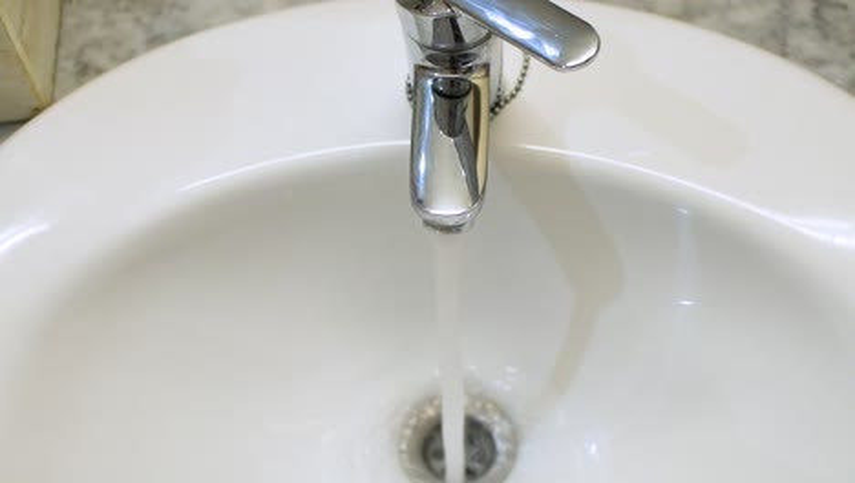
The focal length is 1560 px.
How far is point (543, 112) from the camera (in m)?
0.822
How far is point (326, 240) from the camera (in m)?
0.854
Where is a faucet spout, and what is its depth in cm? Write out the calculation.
Position in the image: (450, 145)
Endpoints: (446, 229), (452, 74)
Size in pixels = √((452 - 446)² + (229 - 74)²) = 155 px
Actual size ≈ 7.3 cm
Distance from the camera = focal length · actual size / size in pixels = 1560 · 7.3 / 155 = 73.5 cm
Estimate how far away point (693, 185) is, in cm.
79.4
